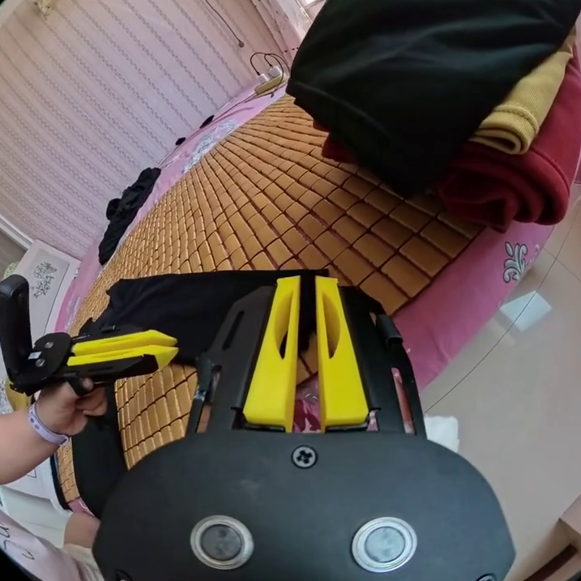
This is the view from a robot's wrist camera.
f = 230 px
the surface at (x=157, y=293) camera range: 16.3 inches
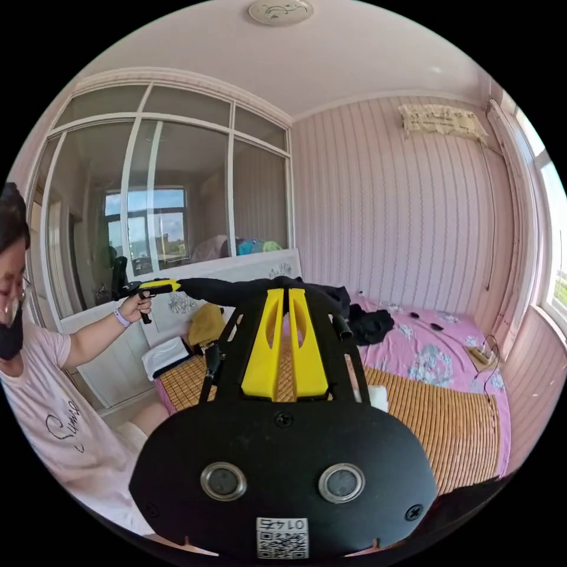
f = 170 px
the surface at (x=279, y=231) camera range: 86.7 inches
